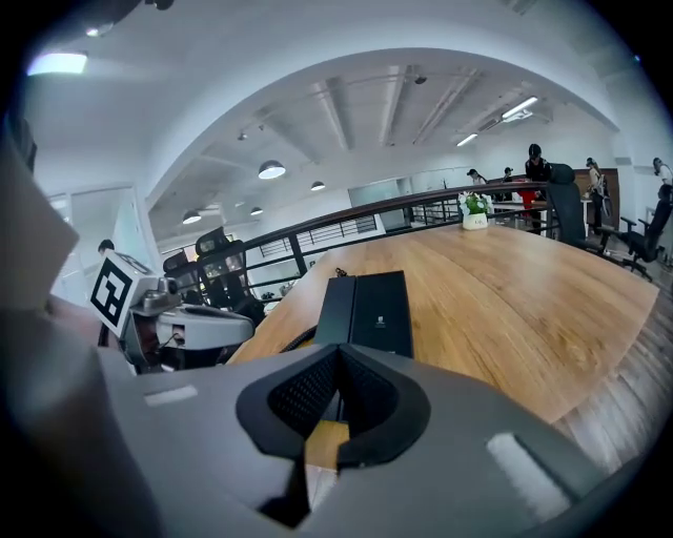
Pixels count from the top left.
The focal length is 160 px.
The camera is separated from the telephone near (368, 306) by 8 inches.
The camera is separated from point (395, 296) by 8 inches.
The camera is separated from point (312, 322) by 13 inches.
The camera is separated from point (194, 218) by 140 inches.
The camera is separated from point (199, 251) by 43 inches.
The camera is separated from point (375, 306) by 8 inches.
